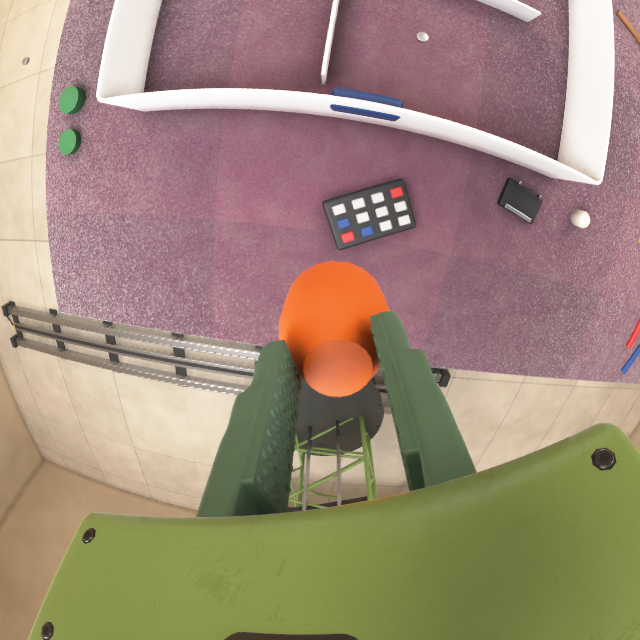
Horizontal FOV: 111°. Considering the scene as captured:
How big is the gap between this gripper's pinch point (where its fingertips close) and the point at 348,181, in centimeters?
38.5

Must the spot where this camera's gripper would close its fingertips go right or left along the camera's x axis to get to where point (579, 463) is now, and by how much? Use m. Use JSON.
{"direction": "right", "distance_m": 0.032}

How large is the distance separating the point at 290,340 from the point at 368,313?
1.38 inches

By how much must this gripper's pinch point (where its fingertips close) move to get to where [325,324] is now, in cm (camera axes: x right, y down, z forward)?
(-0.4, -0.5, -1.6)

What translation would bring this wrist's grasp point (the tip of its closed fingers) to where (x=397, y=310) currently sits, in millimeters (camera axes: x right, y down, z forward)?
(127, -23, 407)

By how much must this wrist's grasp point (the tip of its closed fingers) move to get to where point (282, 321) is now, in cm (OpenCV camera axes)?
(-2.3, -0.6, 0.6)

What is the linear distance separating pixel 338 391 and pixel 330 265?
6.5 cm

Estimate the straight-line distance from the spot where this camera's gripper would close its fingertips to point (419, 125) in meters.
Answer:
0.363

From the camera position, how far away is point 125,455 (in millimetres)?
1899

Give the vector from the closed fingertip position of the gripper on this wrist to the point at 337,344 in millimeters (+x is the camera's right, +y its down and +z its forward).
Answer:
(1, 2, -21)

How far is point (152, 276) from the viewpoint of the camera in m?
0.534

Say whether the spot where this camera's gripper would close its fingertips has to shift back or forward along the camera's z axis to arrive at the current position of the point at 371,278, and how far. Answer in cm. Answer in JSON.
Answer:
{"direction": "forward", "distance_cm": 2.4}

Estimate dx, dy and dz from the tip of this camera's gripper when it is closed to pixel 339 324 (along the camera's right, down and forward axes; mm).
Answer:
(2, -5, -17)

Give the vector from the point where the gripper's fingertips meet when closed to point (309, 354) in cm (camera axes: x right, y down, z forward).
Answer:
(-1.0, 0.7, -1.8)

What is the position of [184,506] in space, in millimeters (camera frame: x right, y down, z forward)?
(-1055, 1452, 2132)

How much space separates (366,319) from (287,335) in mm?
35

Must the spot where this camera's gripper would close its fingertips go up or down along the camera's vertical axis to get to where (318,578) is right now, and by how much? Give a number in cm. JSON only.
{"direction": "down", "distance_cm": 2.7}

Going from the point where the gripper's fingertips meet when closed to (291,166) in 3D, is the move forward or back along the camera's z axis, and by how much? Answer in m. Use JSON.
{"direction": "forward", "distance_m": 0.309}

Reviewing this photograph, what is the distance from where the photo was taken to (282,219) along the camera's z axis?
1.611 ft

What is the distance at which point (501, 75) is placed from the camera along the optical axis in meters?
0.369
